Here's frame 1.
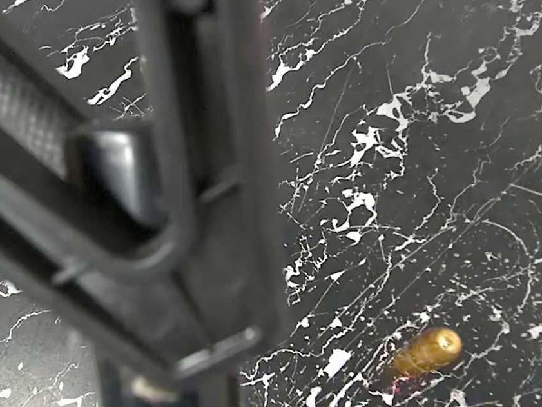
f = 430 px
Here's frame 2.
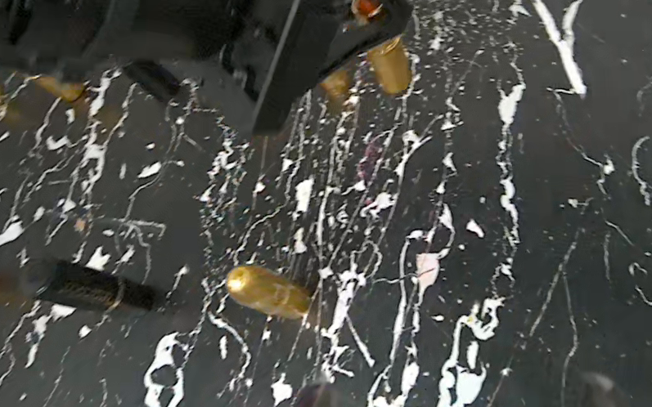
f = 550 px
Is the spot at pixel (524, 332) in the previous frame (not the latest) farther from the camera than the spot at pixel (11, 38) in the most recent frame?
Yes.
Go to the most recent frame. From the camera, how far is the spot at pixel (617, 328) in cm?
28.0 centimetres.
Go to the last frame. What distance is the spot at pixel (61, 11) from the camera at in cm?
14.4 centimetres.
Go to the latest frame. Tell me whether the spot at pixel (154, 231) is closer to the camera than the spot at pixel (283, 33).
No.
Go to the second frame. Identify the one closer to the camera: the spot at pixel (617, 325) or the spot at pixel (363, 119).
The spot at pixel (617, 325).
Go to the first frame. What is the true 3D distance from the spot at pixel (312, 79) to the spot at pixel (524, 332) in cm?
23.9 centimetres.
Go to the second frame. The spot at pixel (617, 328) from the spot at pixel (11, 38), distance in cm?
28.1 centimetres.
